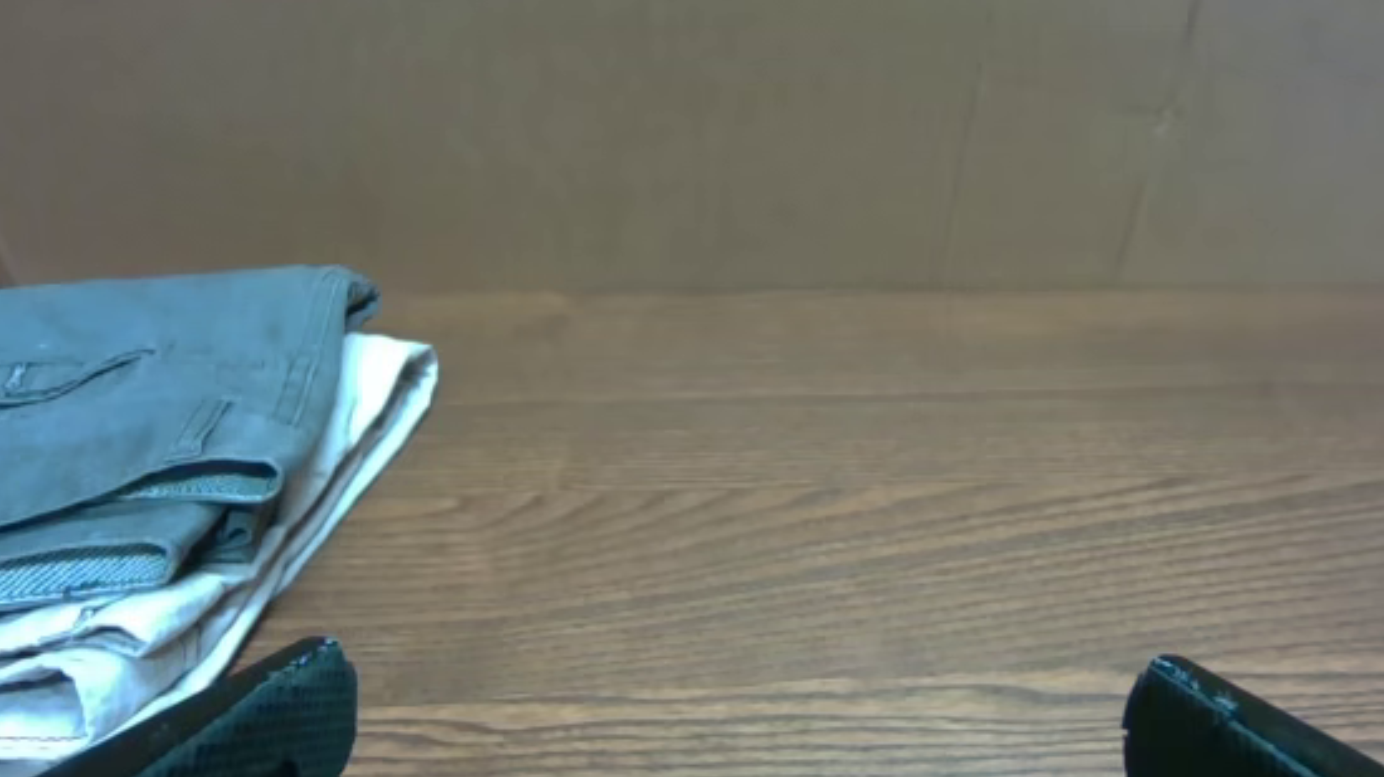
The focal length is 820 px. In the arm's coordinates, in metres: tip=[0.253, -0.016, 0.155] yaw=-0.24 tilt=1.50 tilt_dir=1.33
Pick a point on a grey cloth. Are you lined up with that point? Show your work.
Grey cloth: pixel (137, 391)
Where the gripper would land, going straight down: below the image
Gap right in the image ≈ -0.238 m
Gap up in the image ≈ 0.215 m
Image right, in the arm's axes = (cos(yaw), sin(yaw)) = (cos(-0.24), sin(-0.24)) = (0.971, -0.238)
Image up, in the arm's axes = (-sin(yaw), cos(yaw)) = (0.238, 0.971)
Move = gap right · image right + gap up · image up = -0.238 · (0.971, -0.238) + 0.215 · (0.238, 0.971) = (-0.180, 0.265) m
New position = tip + move = (0.253, -0.016) + (-0.180, 0.265) = (0.073, 0.249) m
Length of the move = √((-0.180)² + 0.265²) = 0.320 m
Lined up (within 0.02 m)? 0.320 ≥ 0.02, so no
